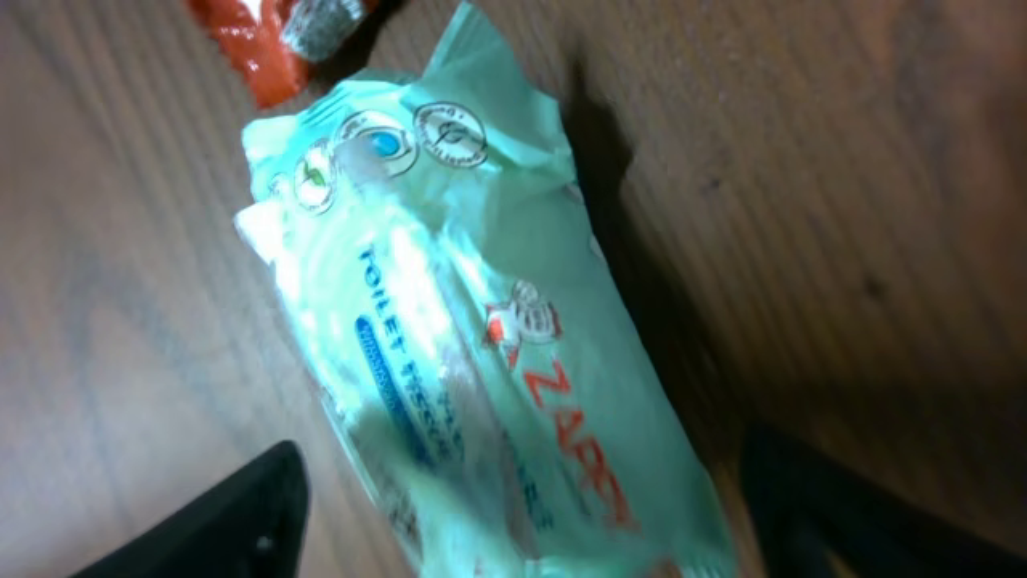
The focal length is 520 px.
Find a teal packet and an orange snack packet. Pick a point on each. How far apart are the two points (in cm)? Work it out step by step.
Teal packet: pixel (414, 225), depth ≈ 8.2 cm
Orange snack packet: pixel (276, 34), depth ≈ 11.2 cm
Offset across the image ≈ 5.7 cm
Depth offset = 11.2 − 8.2 = 3.0 cm
Total distance = √(offset across the image² + depth offset²) = √(5.7² + 3.0²) = 6.4 cm
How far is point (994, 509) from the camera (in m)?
0.104
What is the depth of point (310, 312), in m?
0.094
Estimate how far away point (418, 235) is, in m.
0.082
